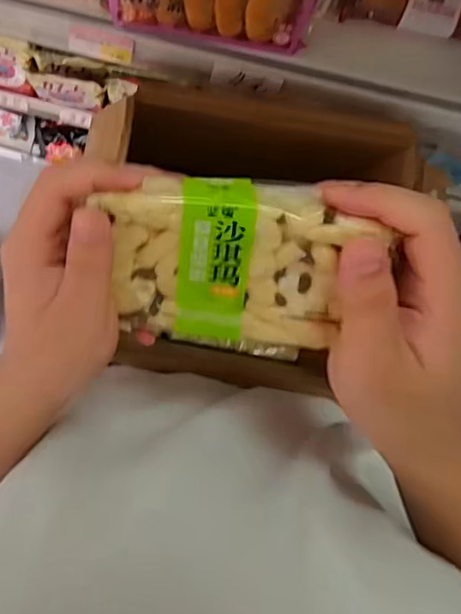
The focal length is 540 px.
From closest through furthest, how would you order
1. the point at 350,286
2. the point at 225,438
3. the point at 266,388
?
the point at 350,286
the point at 225,438
the point at 266,388

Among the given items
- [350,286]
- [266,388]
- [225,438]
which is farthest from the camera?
[266,388]

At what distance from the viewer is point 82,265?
252mm

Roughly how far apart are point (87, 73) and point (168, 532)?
26.32 inches

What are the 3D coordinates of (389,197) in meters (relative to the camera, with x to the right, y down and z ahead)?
(0.068, -0.053, 0.261)

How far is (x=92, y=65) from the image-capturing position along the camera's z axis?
720mm

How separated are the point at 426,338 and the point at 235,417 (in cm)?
17.3

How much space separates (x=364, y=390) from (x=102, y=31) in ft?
1.333

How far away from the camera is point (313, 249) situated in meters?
0.278

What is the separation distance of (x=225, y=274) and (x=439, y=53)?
36.6 cm

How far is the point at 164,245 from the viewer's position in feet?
0.894

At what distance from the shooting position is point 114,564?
265mm

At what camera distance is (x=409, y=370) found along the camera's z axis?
0.908 ft

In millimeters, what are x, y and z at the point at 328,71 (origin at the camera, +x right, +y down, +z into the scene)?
(91, -226, 506)

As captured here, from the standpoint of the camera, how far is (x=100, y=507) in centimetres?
27.7

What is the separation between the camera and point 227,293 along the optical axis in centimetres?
28.7

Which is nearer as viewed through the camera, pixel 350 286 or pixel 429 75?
pixel 350 286

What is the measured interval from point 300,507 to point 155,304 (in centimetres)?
12.0

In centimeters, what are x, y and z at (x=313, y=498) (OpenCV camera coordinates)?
(3.5, 9.0, 32.3)

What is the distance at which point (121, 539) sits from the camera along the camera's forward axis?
0.271m

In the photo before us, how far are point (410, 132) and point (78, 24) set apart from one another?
1.101 feet
